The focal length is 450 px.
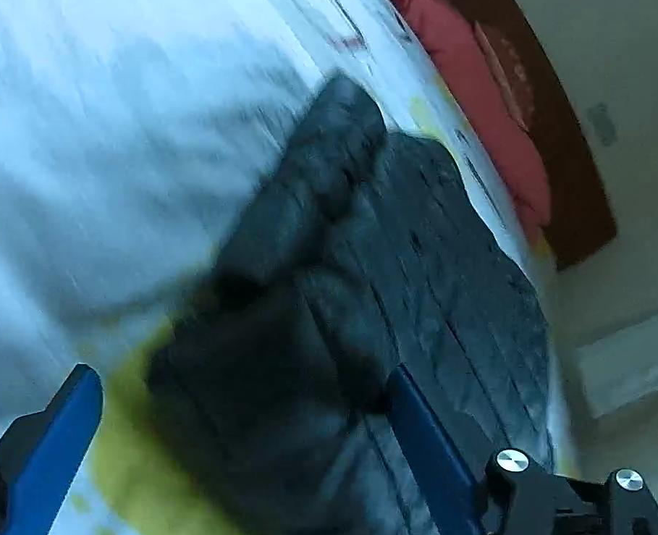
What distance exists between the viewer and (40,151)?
5.19 inches

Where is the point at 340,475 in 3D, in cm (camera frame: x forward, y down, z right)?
(12.9, 6.5, 0.6)

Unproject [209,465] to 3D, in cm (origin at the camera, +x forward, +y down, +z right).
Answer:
(13.5, 6.6, -3.7)

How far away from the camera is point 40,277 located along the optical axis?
0.393ft

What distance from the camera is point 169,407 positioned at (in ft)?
0.436

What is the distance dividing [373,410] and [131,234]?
4.29 inches

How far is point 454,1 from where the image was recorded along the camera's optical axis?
1426 mm

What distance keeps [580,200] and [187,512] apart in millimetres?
1948

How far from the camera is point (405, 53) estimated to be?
0.802 metres

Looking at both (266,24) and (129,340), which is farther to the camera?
(266,24)

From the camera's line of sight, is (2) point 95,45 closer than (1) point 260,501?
No

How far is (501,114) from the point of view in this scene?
1230mm

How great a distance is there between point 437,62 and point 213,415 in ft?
4.029

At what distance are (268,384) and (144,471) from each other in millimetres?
56

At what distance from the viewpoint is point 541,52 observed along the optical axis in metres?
1.453

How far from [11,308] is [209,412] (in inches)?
2.74

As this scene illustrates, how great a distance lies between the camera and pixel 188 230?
0.601 feet

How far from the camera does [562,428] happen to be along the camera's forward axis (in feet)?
2.974

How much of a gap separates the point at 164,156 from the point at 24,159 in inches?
2.70

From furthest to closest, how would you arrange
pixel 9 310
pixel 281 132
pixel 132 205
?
pixel 281 132 → pixel 132 205 → pixel 9 310

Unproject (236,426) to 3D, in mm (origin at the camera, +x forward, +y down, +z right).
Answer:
(129, 49, -27)

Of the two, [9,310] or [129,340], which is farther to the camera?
[129,340]

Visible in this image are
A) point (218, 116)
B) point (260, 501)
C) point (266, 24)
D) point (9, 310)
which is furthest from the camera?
point (266, 24)
